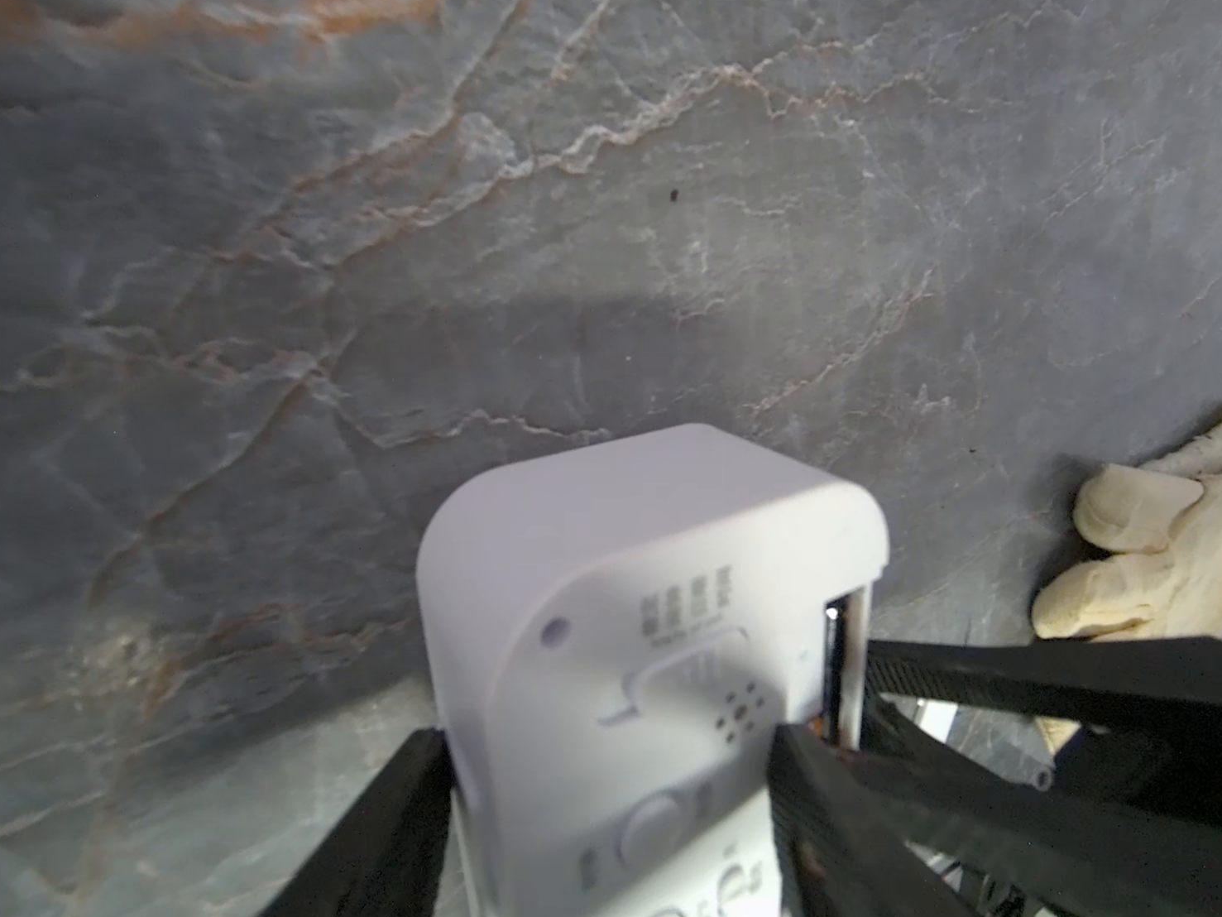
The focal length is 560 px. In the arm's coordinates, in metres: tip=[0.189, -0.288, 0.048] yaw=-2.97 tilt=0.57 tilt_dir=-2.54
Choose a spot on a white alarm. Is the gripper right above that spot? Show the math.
White alarm: pixel (636, 573)
Spot straight below the gripper: (596, 760)
Offset right in the image ≈ -0.003 m
Offset up in the image ≈ 0.040 m
Image right, in the arm's axes = (cos(yaw), sin(yaw)) = (cos(-2.97), sin(-2.97)) = (-0.985, -0.171)
Image up, in the arm's axes = (-sin(yaw), cos(yaw)) = (0.171, -0.985)
Move = offset right * image right + offset up * image up = -0.003 * (-0.985, -0.171) + 0.040 * (0.171, -0.985) = (0.010, -0.039) m
Target = tip + move = (0.189, -0.288) + (0.010, -0.039) = (0.199, -0.327) m
Distance to move = sqrt(0.010^2 + (-0.039)^2) = 0.040 m
Lined up (within 0.02 m)? 0.040 >= 0.02, so no
